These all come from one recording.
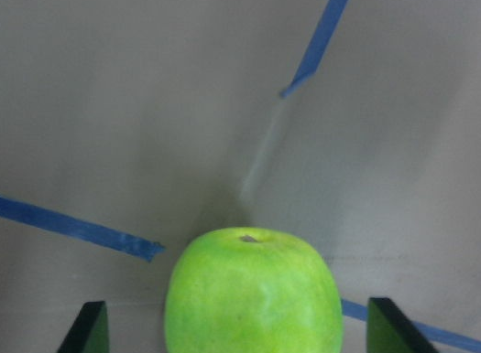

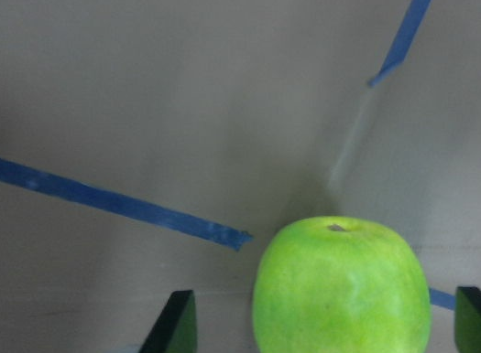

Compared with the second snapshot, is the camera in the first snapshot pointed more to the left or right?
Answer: right
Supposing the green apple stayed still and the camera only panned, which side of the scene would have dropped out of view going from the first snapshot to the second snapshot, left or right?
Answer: right
